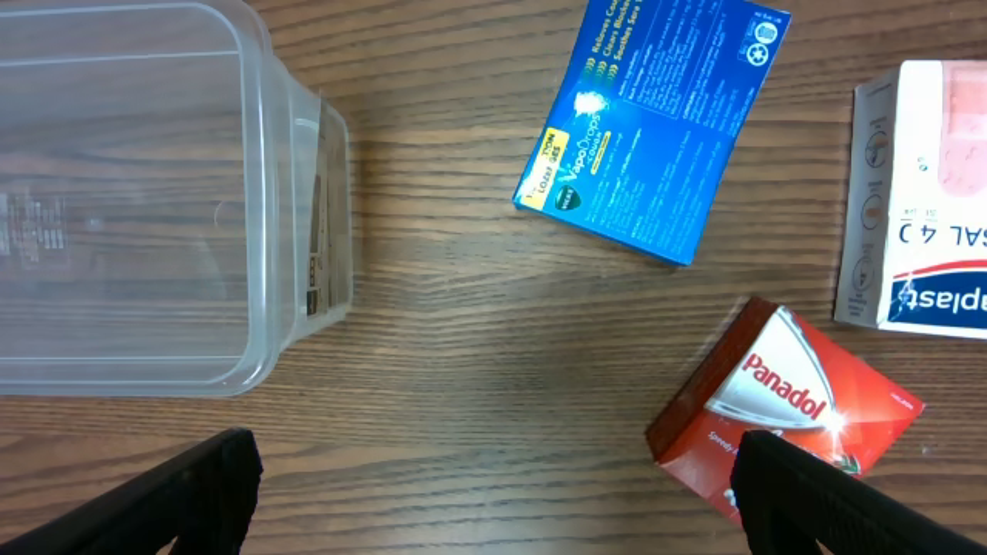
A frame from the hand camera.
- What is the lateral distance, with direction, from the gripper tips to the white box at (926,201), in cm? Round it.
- right by 17 centimeters
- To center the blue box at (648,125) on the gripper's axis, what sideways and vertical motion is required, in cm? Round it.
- right by 7 centimeters, then up by 4 centimeters
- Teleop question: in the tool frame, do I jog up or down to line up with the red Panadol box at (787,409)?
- down
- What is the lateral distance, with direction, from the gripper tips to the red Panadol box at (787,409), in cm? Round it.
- right by 12 centimeters
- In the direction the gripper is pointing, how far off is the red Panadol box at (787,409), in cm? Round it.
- approx. 10 centimeters
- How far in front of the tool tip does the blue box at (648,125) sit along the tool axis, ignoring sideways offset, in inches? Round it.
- approx. 6 inches
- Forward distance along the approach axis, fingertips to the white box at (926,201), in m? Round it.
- approx. 0.12 meters
